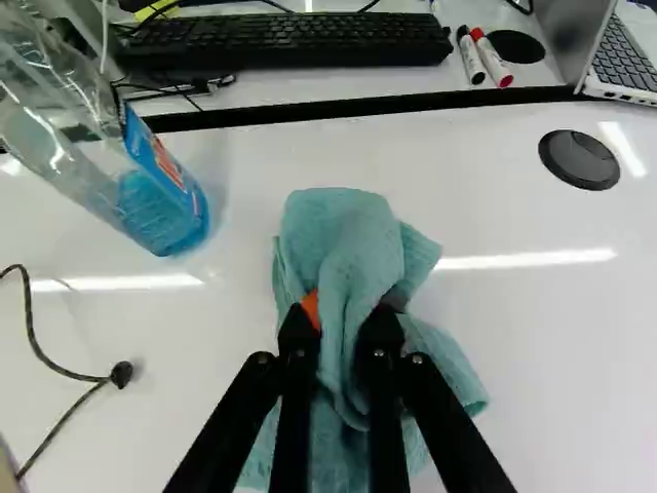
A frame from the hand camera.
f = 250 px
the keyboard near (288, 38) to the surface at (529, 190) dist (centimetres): 35.4
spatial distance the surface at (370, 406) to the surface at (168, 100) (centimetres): 42.1
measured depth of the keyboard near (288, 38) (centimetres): 32.5
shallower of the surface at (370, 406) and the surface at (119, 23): surface at (370, 406)
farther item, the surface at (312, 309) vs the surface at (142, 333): surface at (142, 333)
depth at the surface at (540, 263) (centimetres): 22.4
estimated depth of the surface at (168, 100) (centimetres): 32.1
